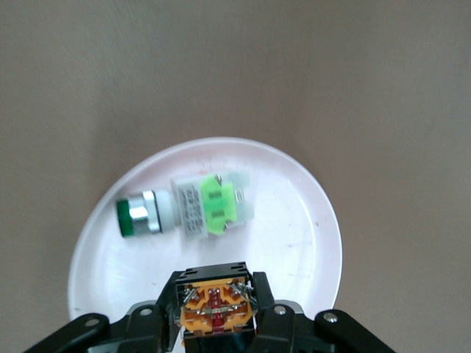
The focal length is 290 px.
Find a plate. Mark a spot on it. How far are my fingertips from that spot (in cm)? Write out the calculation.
Where the fingertips would meet: at (219, 287), depth ≈ 16.4 cm
Plate: at (291, 243), depth ≈ 22.2 cm
Ahead = object depth − fingertip depth = 22.2 − 16.4 = 5.8 cm
Right of the fingertips ≈ 5.2 cm
Down from the fingertips ≈ -1.3 cm
Total distance = √(ahead² + right² + down²) = √(5.8² + 5.2² + (-1.3)²) = 7.9 cm
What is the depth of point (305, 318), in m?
0.118
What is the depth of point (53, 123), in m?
0.166
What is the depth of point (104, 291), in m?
0.178
